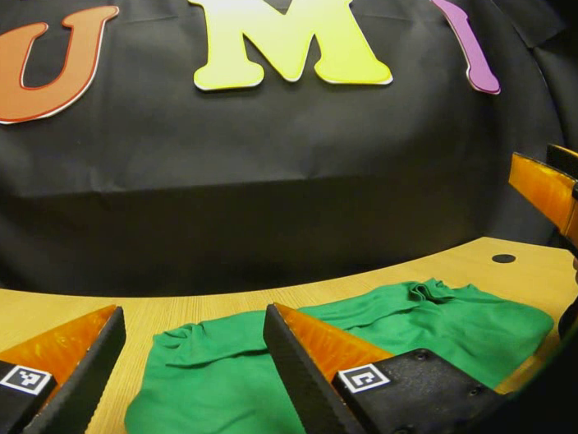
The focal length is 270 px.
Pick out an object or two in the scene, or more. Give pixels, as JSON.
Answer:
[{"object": "green shirt", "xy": [221, 397]}]

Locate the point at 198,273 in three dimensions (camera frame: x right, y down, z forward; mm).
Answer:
(-130, 98, 367)

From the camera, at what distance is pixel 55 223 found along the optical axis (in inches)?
10.80

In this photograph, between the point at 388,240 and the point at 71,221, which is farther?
the point at 388,240

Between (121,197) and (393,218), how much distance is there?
433 millimetres

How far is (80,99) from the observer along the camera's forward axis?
0.264 meters

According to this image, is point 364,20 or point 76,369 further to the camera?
point 364,20

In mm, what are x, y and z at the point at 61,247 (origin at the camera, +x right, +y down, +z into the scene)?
(-335, 63, 286)

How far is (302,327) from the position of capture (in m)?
0.122

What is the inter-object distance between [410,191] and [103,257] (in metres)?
0.521

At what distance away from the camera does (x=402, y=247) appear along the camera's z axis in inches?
18.00

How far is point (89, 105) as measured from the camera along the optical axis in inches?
10.57

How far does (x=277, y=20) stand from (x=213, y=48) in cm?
13.4

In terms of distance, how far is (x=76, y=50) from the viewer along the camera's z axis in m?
0.240

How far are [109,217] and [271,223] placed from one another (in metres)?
0.234

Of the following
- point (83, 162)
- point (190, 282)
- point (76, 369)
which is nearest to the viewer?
point (76, 369)

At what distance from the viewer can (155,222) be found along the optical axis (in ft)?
1.074

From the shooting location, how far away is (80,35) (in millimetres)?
235
